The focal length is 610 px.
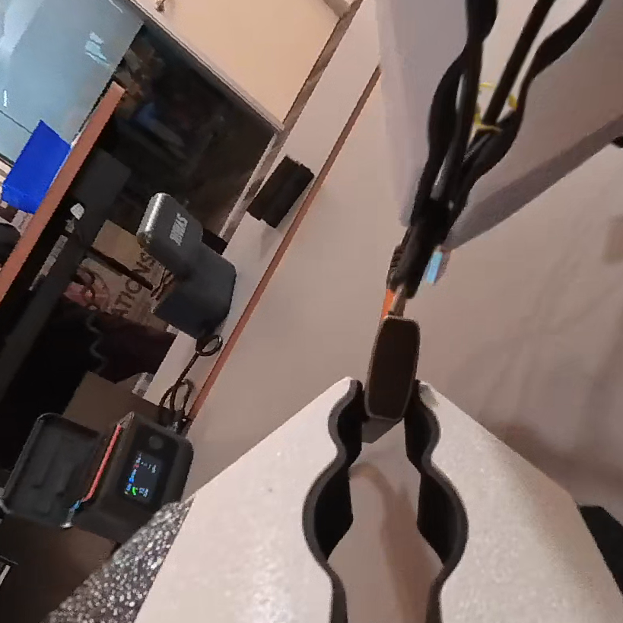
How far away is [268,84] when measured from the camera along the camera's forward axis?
440.6 centimetres

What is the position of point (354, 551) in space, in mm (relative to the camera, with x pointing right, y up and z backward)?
(17, -97, -228)

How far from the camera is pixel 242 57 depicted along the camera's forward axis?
434.0 centimetres

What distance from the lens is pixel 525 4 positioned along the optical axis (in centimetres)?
39.3

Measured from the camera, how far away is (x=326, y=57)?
442.6 cm

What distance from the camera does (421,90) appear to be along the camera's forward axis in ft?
0.45

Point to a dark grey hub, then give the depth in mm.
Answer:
(391, 369), 121 mm

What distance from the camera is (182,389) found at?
539 millimetres

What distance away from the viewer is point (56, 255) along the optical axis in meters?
1.66

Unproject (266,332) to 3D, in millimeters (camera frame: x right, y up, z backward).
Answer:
(-28, -21, -447)

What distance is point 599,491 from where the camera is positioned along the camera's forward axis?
158 mm
